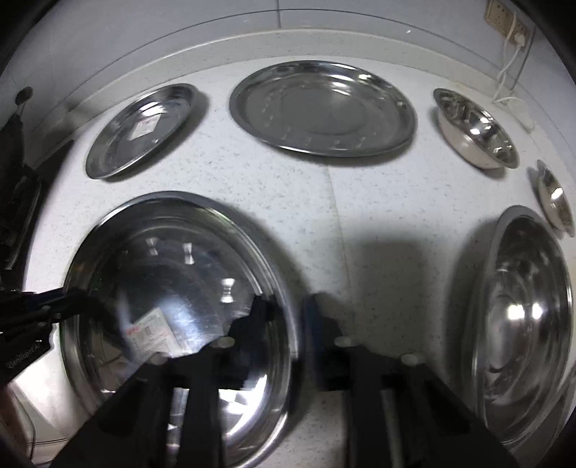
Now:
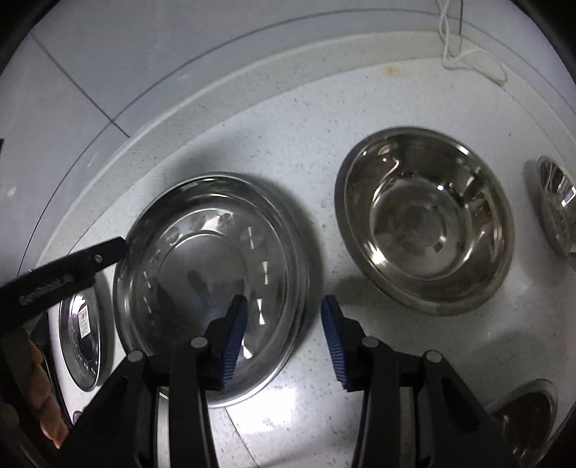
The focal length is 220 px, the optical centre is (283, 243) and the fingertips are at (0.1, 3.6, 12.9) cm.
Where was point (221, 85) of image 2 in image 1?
[359, 36]
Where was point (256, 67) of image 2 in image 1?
[383, 39]
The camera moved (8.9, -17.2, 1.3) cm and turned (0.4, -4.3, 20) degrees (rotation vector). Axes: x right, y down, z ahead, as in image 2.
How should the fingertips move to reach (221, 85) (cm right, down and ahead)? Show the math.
Match in image 1: (359, 36)
Lens distortion: too large to triangulate
Depth ~ 20.5 cm
Right of the camera ~ -7.4 cm
Down from the camera ~ -18.8 cm
From the fingertips = (right, down, depth) - fingertips = (-7.4, -18.8, 20.5) - (0.1, 3.6, 12.9) = (-7.5, -22.4, 7.6) cm
Would closing now pinch that exact spot? no
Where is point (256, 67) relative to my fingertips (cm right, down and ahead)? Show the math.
Match in image 1: (383, 39)
Lens distortion: too large to triangulate
Depth ~ 19.9 cm
Right of the camera ~ -3.2 cm
Down from the camera ~ -21.2 cm
From the fingertips = (right, down, depth) - fingertips = (-3.2, -21.2, 19.9) - (0.1, 3.6, 12.9) = (-3.3, -24.8, 7.0) cm
Would closing now pinch that exact spot? no
